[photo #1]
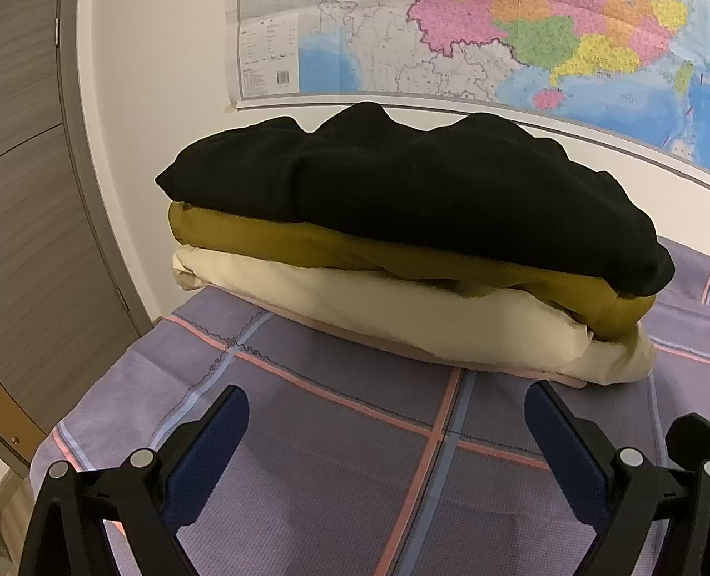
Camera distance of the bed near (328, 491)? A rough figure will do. 18 centimeters.
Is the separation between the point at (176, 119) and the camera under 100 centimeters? Yes.
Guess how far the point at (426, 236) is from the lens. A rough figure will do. 19 centimeters.
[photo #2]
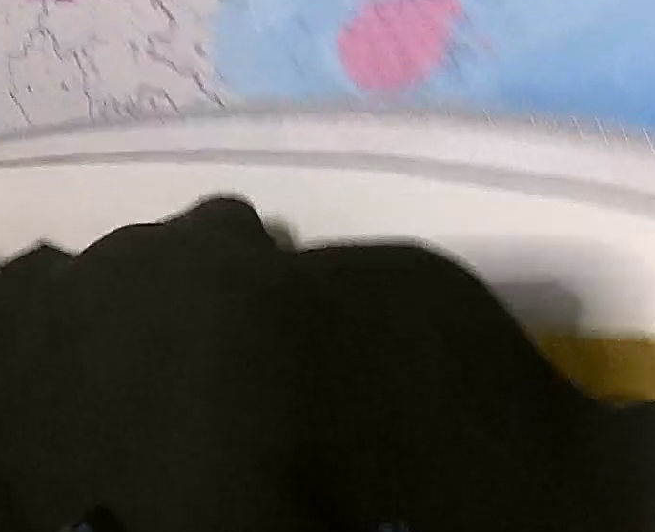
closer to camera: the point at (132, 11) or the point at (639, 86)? The point at (639, 86).
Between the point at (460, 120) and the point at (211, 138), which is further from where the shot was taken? The point at (211, 138).
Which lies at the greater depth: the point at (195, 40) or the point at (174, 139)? The point at (174, 139).
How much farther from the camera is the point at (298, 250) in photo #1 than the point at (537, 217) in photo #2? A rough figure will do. 9 centimeters.
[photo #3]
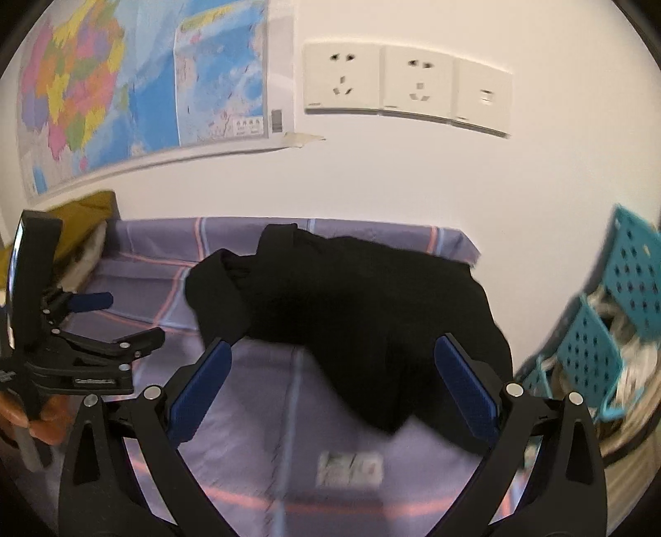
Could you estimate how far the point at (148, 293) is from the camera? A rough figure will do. 25 centimeters.
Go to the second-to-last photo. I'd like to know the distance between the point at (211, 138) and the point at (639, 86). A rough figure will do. 14 centimeters.
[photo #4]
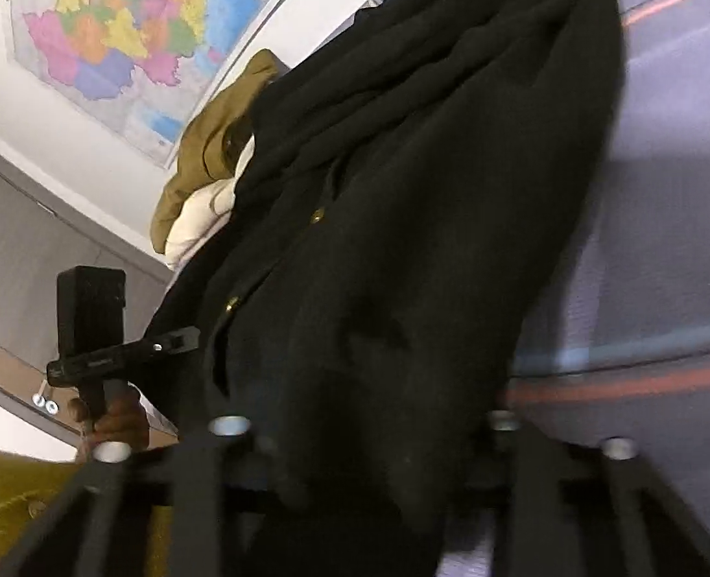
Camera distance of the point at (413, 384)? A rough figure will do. 10 centimeters.
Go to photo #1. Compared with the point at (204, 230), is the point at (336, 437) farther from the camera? No.
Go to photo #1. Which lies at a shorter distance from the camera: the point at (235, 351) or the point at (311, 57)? The point at (235, 351).
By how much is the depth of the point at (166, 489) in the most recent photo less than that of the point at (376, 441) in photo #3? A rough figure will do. 7 centimeters.
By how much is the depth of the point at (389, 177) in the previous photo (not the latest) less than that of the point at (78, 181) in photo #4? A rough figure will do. 99 centimeters.
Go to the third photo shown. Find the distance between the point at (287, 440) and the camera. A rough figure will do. 14 centimeters.
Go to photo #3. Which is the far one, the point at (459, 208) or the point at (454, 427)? The point at (459, 208).
